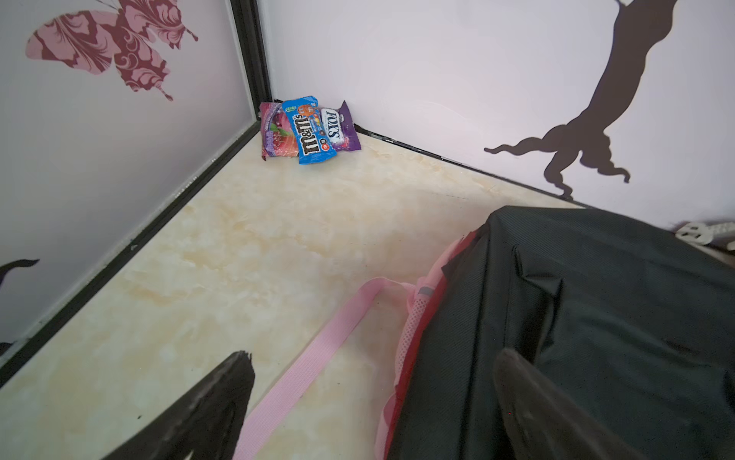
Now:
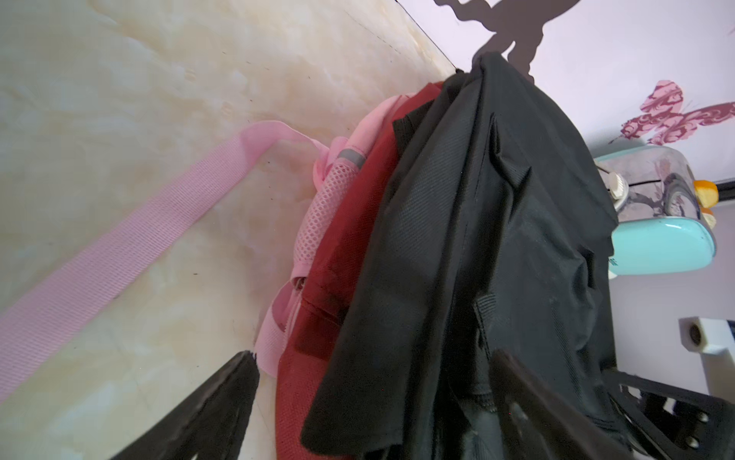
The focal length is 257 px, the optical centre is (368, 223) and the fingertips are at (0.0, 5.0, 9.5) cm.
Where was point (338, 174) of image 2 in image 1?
[418, 306]
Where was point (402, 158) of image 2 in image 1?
[446, 293]
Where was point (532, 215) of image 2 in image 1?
[584, 318]
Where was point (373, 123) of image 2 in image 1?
[441, 263]
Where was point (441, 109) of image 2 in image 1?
[467, 255]
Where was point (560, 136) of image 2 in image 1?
[619, 235]
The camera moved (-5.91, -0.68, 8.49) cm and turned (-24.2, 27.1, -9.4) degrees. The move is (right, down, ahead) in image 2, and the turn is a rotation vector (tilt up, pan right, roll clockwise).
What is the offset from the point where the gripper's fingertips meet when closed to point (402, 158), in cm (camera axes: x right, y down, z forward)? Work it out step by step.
In image 1: (446, 293)
Lens distortion: small
Corrected for the turn = (446, 293) rotated by (24.2, -27.1, 9.4) degrees = (317, 182)
Parallax in x = 317 - 402 = -85 px
Pixels from centre = 317 - 368 = -51 px
Depth = (focal length × move right - pixels from centre × move ahead) / parallax = (257 × (-5.91) - (-51) × 8.49) / (-85) = (-1518.87 - (-432.99)) / (-85) = -1085.88 / (-85) = 12.8 cm
Right of the camera ≈ 1.7 cm
Down from the camera ≈ -3.0 cm
Offset = (right, down, depth) - fingertips = (1.7, -3.0, 12.8) - (0.0, 5.0, 9.5) = (1.7, -8.0, 3.3) cm
Between the fingers? no
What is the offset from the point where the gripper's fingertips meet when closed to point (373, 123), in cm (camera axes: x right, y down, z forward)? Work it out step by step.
In image 1: (441, 263)
Lens distortion: small
Corrected for the turn = (441, 263) rotated by (24.2, -27.1, 9.4) degrees = (318, 152)
Parallax in x = 318 - 373 = -55 px
Pixels from centre = 318 - 368 = -50 px
Depth = (focal length × move right - pixels from centre × move ahead) / parallax = (257 × (-5.91) - (-50) × 8.49) / (-55) = (-1518.87 - (-424.5)) / (-55) = -1094.37 / (-55) = 19.9 cm
Right of the camera ≈ 0.4 cm
Down from the camera ≈ -7.2 cm
Offset = (right, down, depth) - fingertips = (0.4, -7.2, 19.9) - (0.0, 5.0, 9.5) = (0.4, -12.2, 10.4) cm
Between the fingers? no
